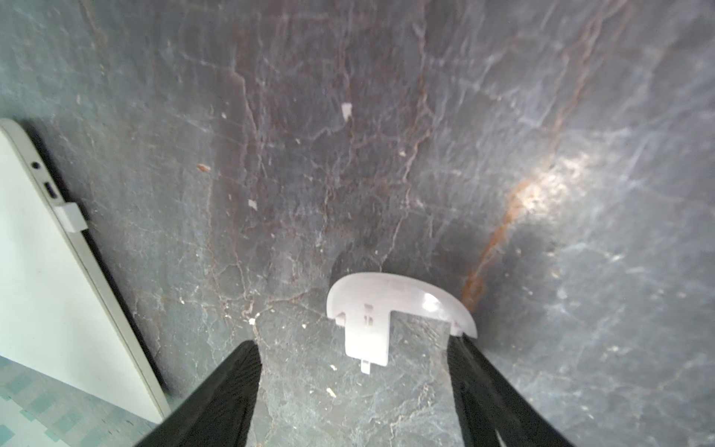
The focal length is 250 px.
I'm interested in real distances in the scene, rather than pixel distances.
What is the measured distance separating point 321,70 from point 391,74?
2.2 cm

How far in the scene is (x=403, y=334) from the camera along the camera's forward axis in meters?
0.103

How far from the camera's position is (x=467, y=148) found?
0.072 meters

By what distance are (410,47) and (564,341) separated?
100mm

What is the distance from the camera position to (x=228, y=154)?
0.320 feet

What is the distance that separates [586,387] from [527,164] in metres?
0.080

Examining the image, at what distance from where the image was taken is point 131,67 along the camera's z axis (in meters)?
0.097

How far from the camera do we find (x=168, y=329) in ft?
0.529

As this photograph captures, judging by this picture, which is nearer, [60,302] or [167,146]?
[167,146]

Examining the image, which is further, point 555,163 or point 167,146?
point 167,146

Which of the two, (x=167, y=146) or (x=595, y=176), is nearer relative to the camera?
(x=595, y=176)

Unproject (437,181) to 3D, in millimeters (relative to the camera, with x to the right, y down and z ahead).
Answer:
(27, -10, 77)

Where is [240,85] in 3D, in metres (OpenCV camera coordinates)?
(-0.038, -0.042, 0.086)

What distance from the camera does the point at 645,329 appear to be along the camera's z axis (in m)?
0.075

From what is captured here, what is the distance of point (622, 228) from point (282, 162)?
103mm

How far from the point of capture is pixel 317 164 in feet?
0.287

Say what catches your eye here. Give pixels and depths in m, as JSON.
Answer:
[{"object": "wireless mouse receiver", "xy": [70, 217], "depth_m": 0.136}]

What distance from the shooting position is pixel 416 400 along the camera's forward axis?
0.378 feet
